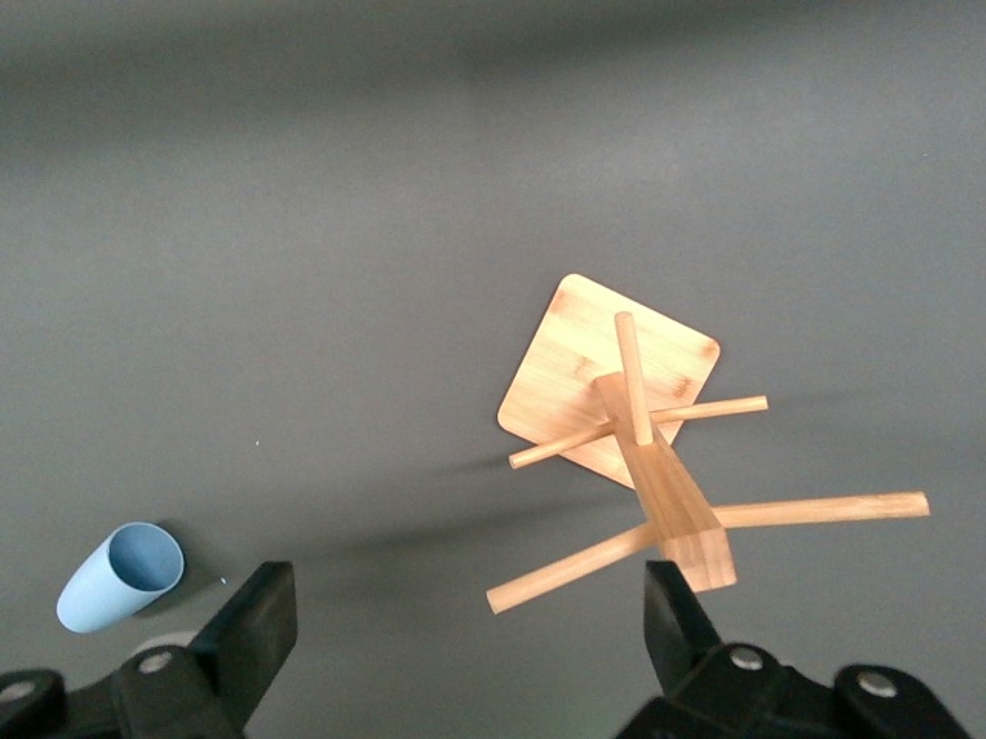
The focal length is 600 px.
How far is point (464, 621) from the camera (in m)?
0.619
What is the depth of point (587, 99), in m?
0.525
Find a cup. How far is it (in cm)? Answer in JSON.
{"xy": [119, 578], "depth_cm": 55.3}
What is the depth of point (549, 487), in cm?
58.8
